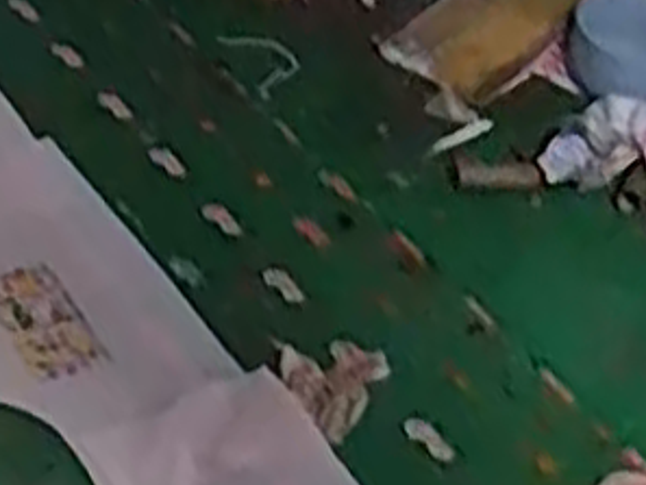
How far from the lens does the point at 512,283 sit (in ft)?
3.151

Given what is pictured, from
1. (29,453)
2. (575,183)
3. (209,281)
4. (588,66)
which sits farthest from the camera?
(588,66)

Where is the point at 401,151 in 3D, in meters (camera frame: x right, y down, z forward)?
(0.060, -0.070, 1.064)

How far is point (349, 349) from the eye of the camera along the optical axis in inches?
33.86

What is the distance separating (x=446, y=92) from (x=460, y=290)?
7.90 inches

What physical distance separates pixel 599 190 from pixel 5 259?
17.14 inches

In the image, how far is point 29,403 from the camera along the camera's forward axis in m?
0.788

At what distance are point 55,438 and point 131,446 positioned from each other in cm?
4.4

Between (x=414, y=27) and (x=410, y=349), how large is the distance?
36.0 cm

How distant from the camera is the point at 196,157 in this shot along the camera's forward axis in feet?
3.356

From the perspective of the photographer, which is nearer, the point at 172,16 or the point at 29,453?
the point at 29,453

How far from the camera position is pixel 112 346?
840 millimetres

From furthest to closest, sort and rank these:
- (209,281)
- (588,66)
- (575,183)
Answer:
(588,66) > (575,183) > (209,281)

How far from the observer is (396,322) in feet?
2.988

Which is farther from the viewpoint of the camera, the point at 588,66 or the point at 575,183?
the point at 588,66

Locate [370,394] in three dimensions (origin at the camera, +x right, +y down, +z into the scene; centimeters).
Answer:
(2.9, 9.1, 82.8)

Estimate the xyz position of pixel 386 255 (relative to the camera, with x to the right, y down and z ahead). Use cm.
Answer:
(4.4, 0.9, 97.2)

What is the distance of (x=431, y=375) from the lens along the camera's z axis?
87.4 cm

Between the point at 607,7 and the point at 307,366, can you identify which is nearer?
the point at 307,366

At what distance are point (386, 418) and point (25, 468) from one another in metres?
0.214

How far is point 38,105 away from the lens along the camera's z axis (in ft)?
3.396

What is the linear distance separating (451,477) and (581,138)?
1.148 feet

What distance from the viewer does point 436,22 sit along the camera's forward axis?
1.150m
